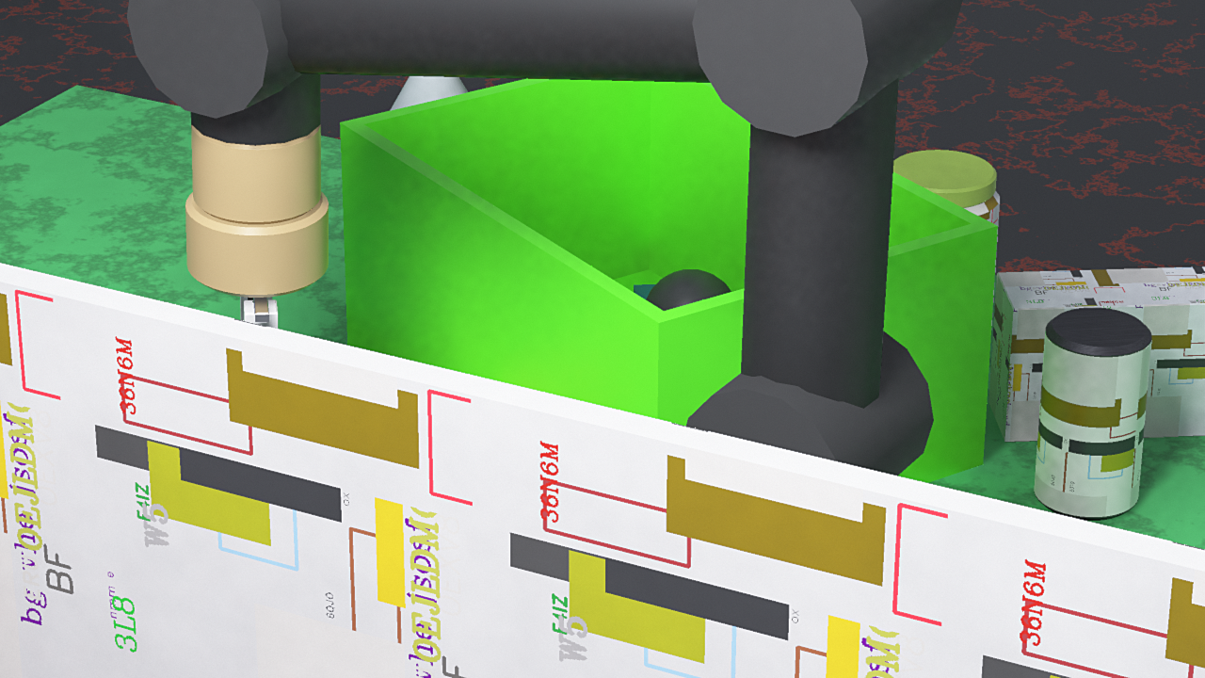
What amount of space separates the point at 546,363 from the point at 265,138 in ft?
0.913

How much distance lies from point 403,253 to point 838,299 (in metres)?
0.547

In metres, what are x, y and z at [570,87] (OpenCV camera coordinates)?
(-0.022, -0.178, 2.266)

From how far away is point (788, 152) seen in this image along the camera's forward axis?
5.363 feet

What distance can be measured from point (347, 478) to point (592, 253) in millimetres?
655

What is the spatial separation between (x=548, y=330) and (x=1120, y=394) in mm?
357

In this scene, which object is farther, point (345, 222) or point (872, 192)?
point (345, 222)

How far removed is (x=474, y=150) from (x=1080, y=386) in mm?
485

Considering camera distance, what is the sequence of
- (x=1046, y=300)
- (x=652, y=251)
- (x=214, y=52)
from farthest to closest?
(x=652, y=251) > (x=1046, y=300) > (x=214, y=52)

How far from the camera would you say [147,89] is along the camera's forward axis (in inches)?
173.95

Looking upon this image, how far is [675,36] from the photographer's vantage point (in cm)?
164.4

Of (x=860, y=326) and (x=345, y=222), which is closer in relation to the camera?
(x=860, y=326)

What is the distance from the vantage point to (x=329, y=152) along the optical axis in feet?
8.463

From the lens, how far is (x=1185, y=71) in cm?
449.8

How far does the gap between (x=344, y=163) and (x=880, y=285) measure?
0.607 metres

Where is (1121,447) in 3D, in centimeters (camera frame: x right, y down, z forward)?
(32.4, 6.8, 200.9)

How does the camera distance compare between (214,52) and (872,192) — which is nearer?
(872,192)

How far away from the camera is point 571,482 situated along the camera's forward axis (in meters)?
1.636

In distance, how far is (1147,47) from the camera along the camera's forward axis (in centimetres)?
458.2

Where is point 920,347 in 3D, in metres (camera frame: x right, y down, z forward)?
(0.200, 0.006, 2.028)

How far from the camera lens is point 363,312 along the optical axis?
222.0 centimetres

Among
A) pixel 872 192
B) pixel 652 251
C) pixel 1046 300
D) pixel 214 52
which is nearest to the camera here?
pixel 872 192

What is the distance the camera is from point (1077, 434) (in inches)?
78.91
